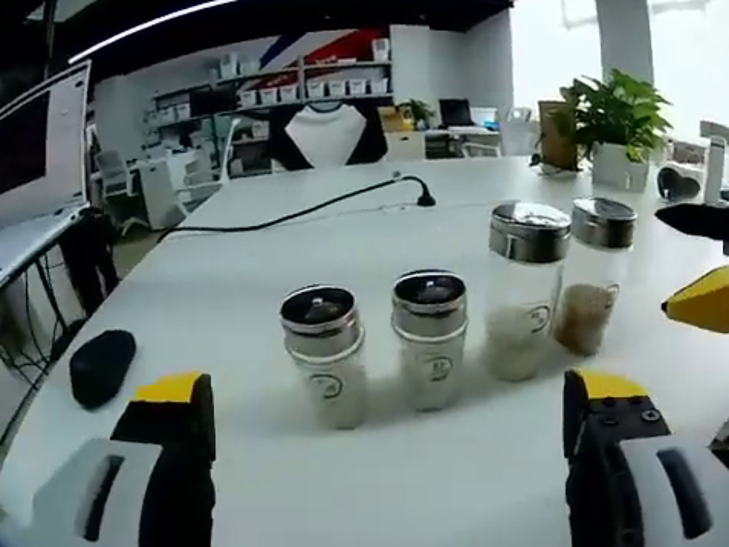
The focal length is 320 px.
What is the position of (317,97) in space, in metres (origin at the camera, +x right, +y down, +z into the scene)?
(-0.795, -2.736, 4.468)

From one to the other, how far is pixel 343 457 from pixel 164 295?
31.8 centimetres

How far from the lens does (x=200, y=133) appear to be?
3.672 meters

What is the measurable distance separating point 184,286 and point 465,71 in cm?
573.3

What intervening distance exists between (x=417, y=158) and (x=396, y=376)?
2864mm

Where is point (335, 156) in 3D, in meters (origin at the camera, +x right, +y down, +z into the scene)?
(-0.117, -0.448, 1.183)

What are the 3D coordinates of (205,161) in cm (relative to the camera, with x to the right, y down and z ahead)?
(-201.6, -133.2, 348.8)

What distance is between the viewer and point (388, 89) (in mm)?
4493

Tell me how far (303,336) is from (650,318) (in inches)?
13.02

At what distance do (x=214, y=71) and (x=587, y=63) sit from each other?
531.9 cm

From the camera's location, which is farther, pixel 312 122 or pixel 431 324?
pixel 312 122

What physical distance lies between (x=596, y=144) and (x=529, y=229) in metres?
0.870

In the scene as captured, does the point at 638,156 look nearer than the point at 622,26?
Yes

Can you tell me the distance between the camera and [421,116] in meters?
2.980

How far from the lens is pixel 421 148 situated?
278.5 centimetres

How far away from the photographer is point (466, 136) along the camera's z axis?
3221 mm

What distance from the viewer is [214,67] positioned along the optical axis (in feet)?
13.460

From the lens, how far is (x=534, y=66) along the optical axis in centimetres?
289.4

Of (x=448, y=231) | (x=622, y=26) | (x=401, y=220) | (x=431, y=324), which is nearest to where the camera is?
(x=431, y=324)

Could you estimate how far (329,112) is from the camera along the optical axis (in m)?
1.173

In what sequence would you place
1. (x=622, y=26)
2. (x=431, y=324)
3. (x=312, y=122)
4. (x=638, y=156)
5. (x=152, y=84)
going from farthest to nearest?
(x=152, y=84), (x=622, y=26), (x=312, y=122), (x=638, y=156), (x=431, y=324)

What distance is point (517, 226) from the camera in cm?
16.8

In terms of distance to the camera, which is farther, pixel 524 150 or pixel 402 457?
pixel 524 150
